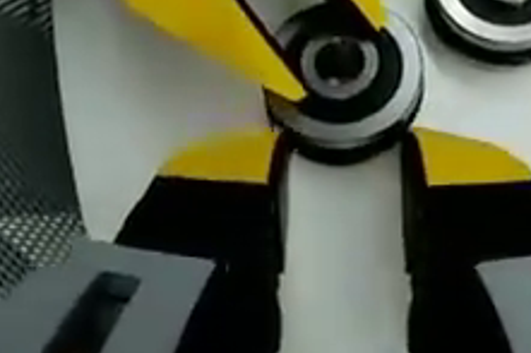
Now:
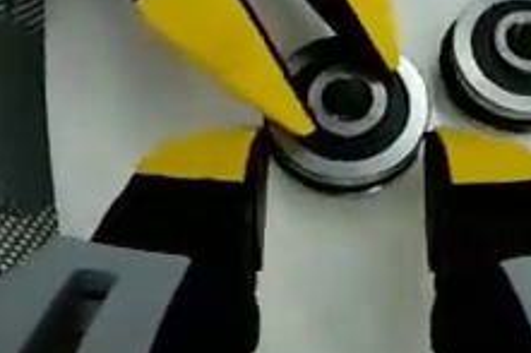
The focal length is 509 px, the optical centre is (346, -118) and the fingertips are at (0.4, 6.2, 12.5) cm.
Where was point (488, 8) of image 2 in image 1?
out of view
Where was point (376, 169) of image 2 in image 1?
[375, 128]
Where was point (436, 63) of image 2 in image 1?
[420, 4]
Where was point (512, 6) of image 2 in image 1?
out of view
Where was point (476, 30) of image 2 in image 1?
out of view
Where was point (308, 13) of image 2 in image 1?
out of view
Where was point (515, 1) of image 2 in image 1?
out of view
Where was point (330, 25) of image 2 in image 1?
out of view
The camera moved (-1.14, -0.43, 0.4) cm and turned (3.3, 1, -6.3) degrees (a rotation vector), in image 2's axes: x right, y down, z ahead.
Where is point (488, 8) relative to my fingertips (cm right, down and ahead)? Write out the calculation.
Match in image 1: out of view, so can't triangulate
Depth ≈ 14.0 cm
Right of the camera ≈ 4.1 cm
Down from the camera ≈ 3.6 cm
Offset = (right, down, depth) - fingertips = (4.1, 3.6, 14.0) - (0.4, 6.2, 12.5) = (3.7, -2.6, 1.5) cm
Between the fingers? no
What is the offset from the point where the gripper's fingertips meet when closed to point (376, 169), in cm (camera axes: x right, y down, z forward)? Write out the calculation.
Match in image 1: (375, 128)
Lens distortion: too large to triangulate
Depth ≈ 10.5 cm
Right of the camera ≈ 0.7 cm
Down from the camera ≈ 6.7 cm
Offset = (right, down, depth) - fingertips = (0.7, 6.7, 10.5) - (0.4, 6.2, 12.5) = (0.3, 0.5, -2.0) cm
Between the fingers? yes
